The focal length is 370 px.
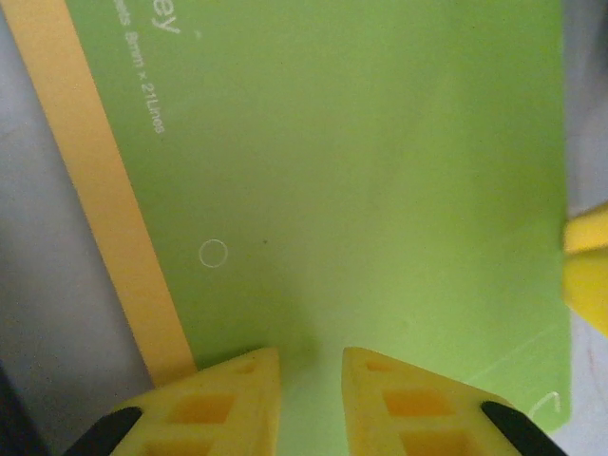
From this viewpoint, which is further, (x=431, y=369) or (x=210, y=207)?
(x=431, y=369)

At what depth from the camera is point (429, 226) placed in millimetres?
112

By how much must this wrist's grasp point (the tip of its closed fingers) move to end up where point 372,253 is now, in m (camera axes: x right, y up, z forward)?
(0.017, 0.027, 0.010)

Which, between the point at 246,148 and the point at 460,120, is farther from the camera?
the point at 460,120

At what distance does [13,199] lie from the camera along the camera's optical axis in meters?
0.069

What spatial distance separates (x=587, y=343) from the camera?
169mm

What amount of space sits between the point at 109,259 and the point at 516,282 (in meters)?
0.134

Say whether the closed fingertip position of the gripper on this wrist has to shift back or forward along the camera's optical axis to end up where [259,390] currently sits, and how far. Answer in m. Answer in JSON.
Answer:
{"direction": "back", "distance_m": 0.023}

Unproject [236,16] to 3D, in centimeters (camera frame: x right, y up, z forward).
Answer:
(-1.5, 4.5, 7.9)

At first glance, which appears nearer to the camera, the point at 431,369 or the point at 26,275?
the point at 26,275

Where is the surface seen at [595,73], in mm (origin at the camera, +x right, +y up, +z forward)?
(113, 59, 144)

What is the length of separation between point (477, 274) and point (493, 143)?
1.71 inches

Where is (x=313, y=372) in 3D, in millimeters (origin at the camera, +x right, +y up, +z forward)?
(2, -40, 101)

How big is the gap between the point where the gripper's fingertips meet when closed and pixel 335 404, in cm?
2.2

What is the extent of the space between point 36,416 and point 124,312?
27 millimetres

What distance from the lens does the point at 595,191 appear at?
0.157 meters

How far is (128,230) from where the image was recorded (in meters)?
0.076

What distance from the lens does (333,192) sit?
95 mm

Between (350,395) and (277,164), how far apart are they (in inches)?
2.09

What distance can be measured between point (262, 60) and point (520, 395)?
158mm

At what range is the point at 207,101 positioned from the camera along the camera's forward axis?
0.258 feet

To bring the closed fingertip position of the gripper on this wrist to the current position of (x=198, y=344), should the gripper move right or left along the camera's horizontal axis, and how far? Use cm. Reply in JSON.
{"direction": "left", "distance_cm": 2.6}

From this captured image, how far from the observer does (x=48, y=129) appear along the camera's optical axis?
70 mm

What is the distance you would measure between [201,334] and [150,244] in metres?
0.024

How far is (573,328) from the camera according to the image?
0.527 feet
